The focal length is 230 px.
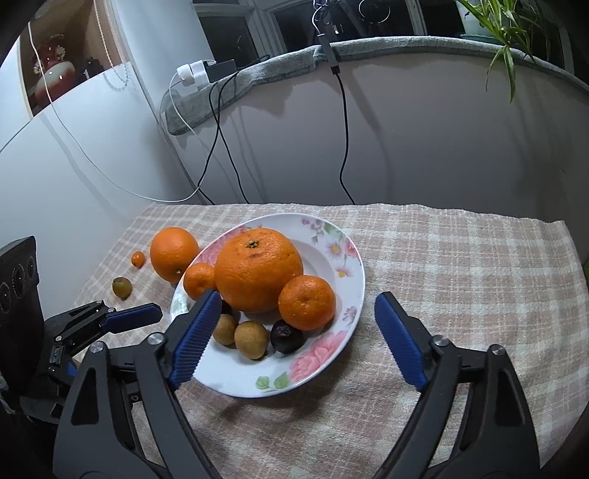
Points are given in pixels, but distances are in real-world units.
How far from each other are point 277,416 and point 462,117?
1.384ft

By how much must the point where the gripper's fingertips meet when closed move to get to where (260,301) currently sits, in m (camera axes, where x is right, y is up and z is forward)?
(-0.028, -0.014, 0.032)

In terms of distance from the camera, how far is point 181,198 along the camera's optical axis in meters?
0.600

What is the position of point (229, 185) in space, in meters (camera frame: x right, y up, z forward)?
(-0.176, 0.124, 0.571)

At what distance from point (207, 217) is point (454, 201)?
0.441 metres

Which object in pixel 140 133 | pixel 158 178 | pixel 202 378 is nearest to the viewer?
pixel 202 378

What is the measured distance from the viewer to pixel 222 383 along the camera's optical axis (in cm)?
12.7

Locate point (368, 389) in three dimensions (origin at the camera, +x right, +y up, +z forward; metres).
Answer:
(0.049, -0.108, 0.123)

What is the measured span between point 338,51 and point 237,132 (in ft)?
0.889

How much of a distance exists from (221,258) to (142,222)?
15.54 inches

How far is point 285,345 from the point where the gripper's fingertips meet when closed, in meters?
0.048

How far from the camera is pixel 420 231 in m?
0.209

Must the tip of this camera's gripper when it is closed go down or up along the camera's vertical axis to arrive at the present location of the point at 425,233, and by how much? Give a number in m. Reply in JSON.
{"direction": "up", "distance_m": 0.036}

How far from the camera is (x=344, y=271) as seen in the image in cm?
17.4

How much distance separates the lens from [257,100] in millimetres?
364

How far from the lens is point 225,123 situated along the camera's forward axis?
429 millimetres

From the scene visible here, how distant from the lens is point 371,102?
296 millimetres

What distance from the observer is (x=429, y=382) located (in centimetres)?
5.3

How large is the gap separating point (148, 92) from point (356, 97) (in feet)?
1.731

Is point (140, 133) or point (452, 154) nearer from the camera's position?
point (452, 154)

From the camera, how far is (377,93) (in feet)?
0.921

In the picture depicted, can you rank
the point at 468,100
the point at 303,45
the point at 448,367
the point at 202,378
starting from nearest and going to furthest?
1. the point at 448,367
2. the point at 202,378
3. the point at 468,100
4. the point at 303,45

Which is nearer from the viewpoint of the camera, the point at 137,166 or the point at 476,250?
the point at 476,250

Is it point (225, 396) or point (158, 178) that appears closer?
point (225, 396)

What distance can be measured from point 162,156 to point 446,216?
2.120 ft

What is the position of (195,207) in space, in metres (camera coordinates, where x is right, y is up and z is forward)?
(-0.182, 0.045, 0.380)

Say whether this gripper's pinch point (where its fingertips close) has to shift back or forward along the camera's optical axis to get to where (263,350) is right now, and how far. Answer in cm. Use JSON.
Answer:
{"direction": "forward", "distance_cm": 2.3}
